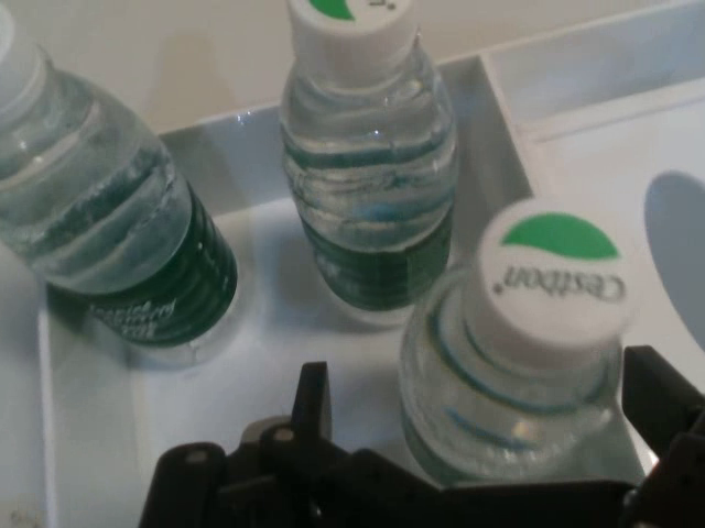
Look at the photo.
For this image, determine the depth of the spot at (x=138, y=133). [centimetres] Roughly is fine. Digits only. 21
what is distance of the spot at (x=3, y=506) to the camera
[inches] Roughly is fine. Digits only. 12
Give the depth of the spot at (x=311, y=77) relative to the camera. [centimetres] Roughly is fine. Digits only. 18
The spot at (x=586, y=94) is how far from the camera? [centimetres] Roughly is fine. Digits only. 33
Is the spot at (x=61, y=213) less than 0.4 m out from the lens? yes
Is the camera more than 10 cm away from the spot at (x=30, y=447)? yes
